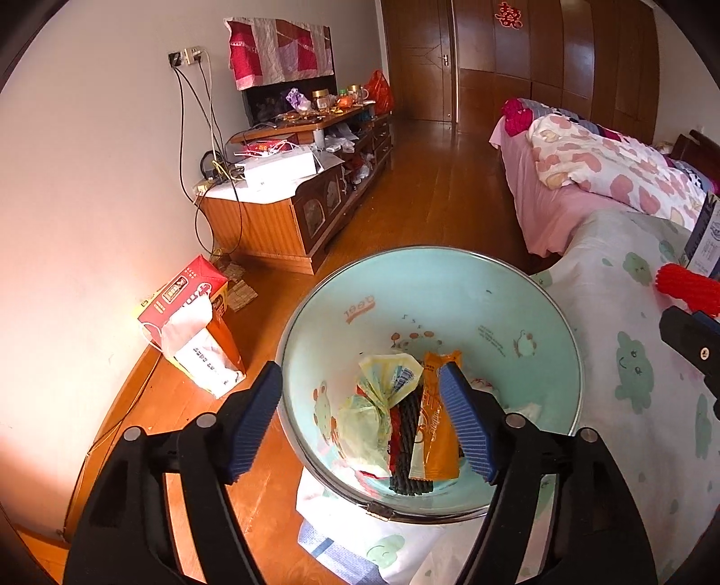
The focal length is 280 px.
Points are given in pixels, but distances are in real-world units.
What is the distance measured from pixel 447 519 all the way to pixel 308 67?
68.93 inches

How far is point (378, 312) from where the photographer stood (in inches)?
11.36

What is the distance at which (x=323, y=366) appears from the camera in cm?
24.9

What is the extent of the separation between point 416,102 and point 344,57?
1.52 metres

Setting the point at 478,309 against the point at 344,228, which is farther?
the point at 344,228

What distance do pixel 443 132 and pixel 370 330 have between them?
331.4cm

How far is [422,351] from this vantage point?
1.109 ft

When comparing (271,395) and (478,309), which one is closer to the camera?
(271,395)

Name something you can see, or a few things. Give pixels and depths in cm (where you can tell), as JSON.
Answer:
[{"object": "pale green enamel basin", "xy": [450, 288], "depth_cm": 26.9}, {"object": "red tissue box", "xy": [189, 320], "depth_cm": 72.2}, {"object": "orange snack wrapper", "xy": [434, 428], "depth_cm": 24.7}, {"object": "cluttered cabinet", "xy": [288, 203], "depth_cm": 89.2}, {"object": "bed", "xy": [599, 176]}, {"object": "knotted yellow plastic bag", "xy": [374, 405], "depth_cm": 26.0}]

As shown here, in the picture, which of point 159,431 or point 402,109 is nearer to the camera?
point 159,431

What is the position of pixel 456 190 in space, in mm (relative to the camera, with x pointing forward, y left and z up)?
(1605, -609, 669)

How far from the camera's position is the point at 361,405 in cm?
25.9

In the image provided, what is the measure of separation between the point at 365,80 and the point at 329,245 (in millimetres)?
2473

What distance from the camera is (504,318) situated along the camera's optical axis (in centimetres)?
24.6

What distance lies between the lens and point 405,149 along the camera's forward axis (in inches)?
88.40

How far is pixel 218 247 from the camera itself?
1173 mm

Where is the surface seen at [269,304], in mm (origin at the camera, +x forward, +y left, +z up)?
(1056, 360, -33)

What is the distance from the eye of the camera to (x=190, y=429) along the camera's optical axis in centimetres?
6.2
